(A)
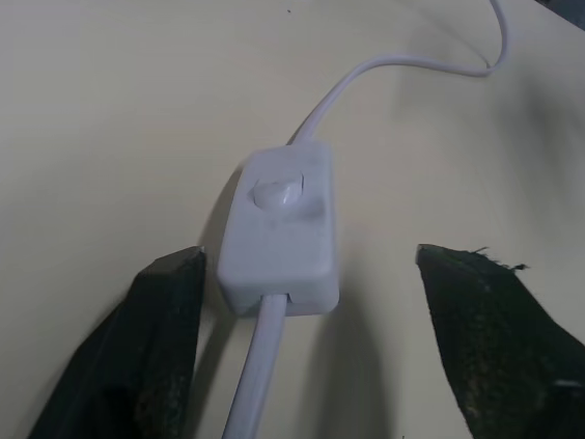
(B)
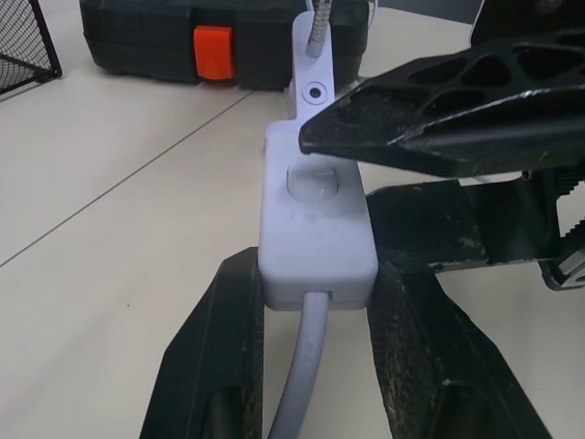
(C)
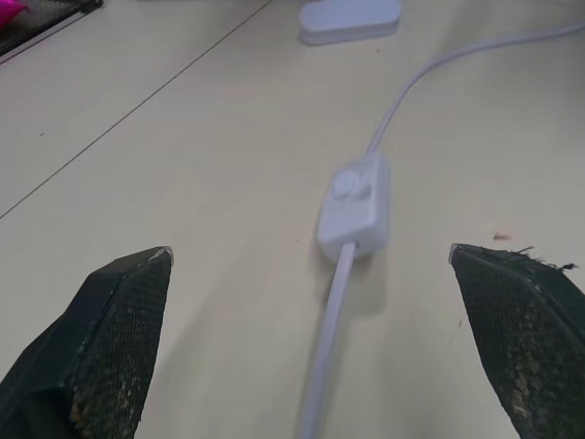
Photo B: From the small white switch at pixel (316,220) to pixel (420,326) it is 32 mm.
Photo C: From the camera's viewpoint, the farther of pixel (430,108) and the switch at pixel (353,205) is pixel (430,108).
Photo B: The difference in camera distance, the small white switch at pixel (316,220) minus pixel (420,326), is 22 mm.
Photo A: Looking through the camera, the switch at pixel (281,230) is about 96 mm away.
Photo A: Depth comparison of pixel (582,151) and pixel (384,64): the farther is pixel (582,151).
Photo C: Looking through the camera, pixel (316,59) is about 296 mm away.
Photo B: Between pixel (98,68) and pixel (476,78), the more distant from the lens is pixel (98,68).
